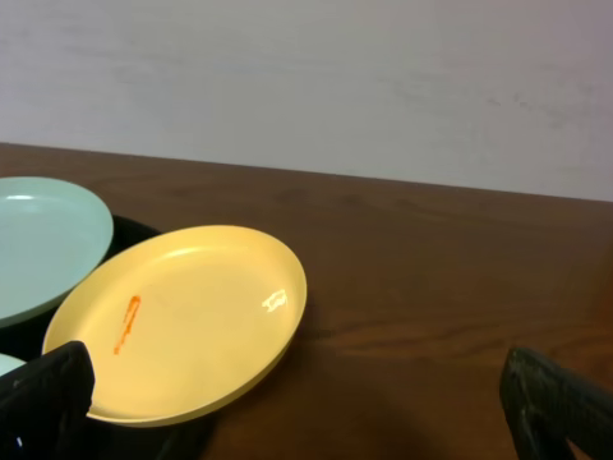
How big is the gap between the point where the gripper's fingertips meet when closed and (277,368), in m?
0.22

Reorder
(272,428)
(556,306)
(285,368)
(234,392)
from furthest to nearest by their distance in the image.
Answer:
(556,306)
(285,368)
(272,428)
(234,392)

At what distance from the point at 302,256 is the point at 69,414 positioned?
0.35 m

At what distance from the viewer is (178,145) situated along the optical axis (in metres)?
0.58

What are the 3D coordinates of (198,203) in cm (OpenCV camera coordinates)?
(-13.0, -3.1, 49.5)

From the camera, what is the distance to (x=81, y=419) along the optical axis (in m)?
0.09

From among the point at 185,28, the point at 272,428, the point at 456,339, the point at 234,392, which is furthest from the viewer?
the point at 185,28

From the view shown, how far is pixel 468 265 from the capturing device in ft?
1.48

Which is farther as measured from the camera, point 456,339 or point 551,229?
point 551,229

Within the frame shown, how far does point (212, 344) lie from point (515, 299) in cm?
29.2

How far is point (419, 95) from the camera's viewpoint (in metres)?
0.55

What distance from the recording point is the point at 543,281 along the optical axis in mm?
438

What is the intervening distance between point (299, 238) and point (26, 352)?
0.27 metres

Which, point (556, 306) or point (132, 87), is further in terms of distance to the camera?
point (132, 87)

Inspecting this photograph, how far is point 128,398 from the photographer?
0.26 m

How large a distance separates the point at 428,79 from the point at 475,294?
28.9 cm

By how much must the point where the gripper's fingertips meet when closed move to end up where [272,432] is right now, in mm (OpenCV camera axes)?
(-18, 93, 166)

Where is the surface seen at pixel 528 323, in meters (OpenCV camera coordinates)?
(0.199, 0.085, 0.379)

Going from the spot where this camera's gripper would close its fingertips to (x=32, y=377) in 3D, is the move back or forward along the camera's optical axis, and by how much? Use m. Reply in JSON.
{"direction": "back", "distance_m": 0.021}

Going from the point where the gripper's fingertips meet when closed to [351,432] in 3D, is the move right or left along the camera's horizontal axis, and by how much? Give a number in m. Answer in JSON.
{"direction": "right", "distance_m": 0.033}

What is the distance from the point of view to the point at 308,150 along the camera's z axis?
588 millimetres

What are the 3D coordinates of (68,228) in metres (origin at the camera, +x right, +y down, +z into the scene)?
(-0.222, -0.002, 0.376)

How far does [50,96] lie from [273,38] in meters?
0.31

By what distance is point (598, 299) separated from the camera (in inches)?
16.64

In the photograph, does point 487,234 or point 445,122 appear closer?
point 487,234

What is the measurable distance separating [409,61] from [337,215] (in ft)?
0.71

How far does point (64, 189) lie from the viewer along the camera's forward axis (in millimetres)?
395
